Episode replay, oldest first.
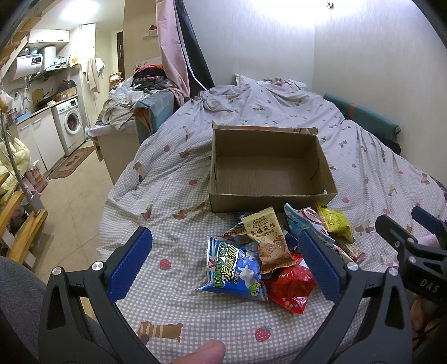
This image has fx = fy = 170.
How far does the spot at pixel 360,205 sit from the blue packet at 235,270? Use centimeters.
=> 41.3
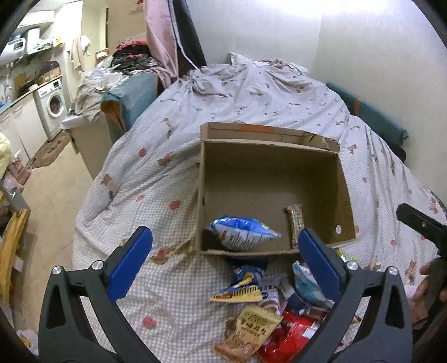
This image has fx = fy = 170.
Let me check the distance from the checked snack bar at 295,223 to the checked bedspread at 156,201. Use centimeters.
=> 30.1
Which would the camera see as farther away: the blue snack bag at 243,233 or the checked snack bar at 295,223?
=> checked snack bar
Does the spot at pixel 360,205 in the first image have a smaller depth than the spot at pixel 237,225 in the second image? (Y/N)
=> N
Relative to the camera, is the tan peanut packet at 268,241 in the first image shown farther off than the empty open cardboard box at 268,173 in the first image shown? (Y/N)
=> N
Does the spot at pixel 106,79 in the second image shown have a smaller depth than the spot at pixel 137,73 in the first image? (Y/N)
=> Y
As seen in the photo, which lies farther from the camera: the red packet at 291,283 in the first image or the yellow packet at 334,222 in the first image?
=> yellow packet
